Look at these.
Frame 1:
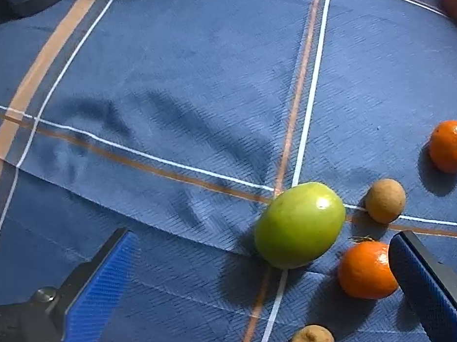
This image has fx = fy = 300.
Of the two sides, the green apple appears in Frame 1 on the right.
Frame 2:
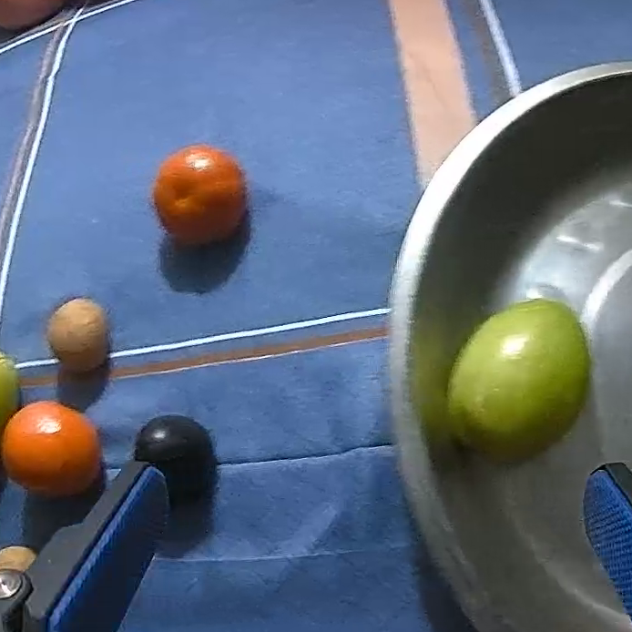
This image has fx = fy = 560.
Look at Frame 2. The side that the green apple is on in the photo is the right.
